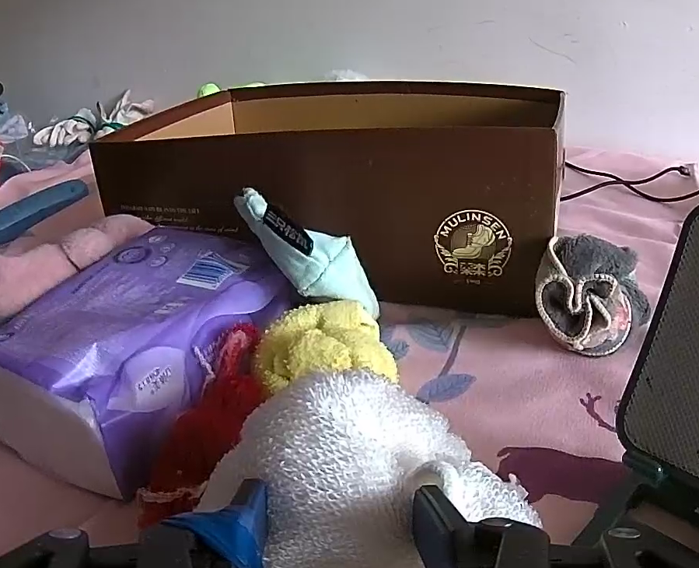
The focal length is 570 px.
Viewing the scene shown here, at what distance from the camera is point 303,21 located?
30.27 inches

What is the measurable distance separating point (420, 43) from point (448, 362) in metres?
0.562

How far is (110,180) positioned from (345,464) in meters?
0.327

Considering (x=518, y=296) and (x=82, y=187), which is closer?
(x=518, y=296)

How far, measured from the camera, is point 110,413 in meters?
0.201

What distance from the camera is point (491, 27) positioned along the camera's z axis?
673mm

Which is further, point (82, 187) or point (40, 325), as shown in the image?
point (82, 187)

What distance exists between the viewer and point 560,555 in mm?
82

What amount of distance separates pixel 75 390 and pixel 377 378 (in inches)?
4.93

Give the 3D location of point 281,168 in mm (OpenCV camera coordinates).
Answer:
(-38, -66, 326)

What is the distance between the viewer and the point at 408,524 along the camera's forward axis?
0.401 ft

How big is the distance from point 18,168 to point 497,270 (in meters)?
0.823

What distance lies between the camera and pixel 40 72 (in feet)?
3.321

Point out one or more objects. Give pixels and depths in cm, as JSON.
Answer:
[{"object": "white towel", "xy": [345, 447], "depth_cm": 13.3}, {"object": "pink bedspread", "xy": [540, 383], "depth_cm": 27.1}, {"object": "brown box", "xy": [345, 190], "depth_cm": 32.1}]

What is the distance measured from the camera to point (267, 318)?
275mm

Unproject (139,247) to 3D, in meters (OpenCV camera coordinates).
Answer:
(-0.118, -0.023, 0.312)

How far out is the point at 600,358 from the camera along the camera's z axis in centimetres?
28.4

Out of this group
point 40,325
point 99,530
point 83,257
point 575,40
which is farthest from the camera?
point 575,40
